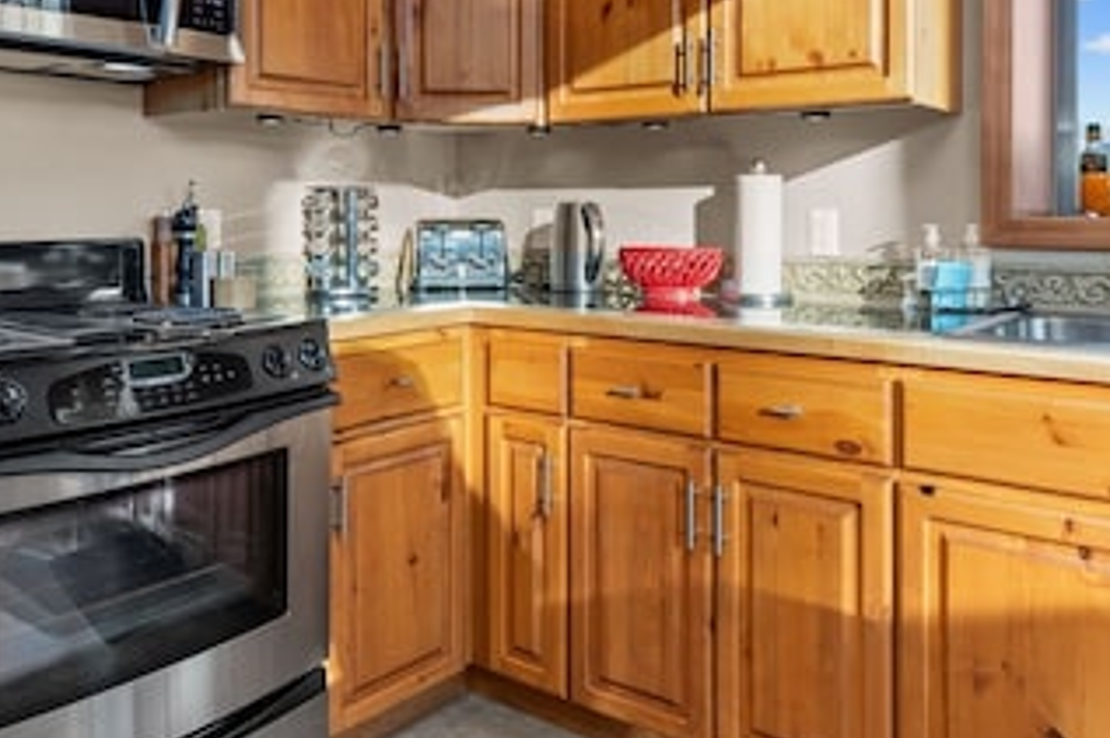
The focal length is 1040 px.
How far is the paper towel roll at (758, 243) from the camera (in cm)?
259.8
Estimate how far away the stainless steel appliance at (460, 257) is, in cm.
301.8
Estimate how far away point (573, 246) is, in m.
2.88
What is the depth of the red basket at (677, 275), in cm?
263.3
